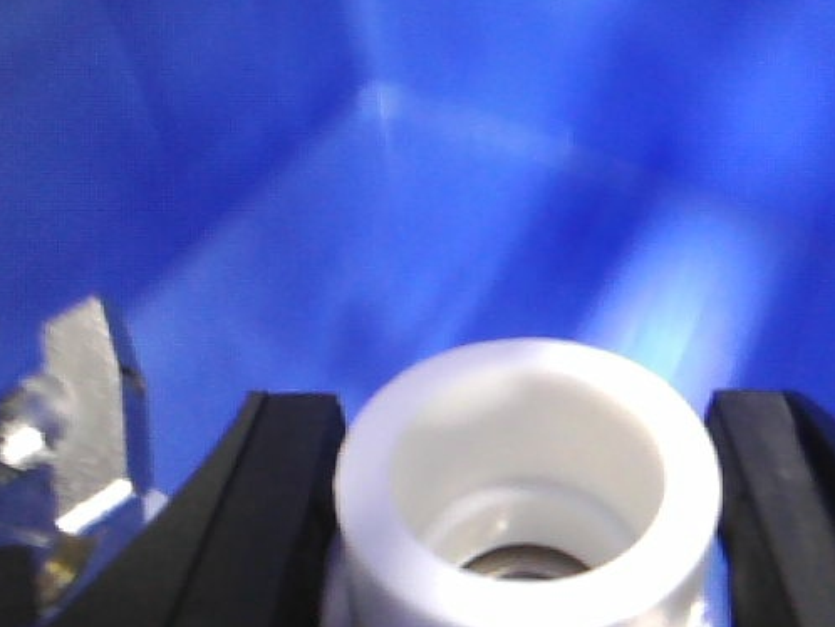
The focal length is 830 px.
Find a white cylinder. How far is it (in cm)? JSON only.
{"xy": [510, 458], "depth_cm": 11.1}
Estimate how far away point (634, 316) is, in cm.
35.7
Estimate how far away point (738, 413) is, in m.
0.102
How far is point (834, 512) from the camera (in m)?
0.087
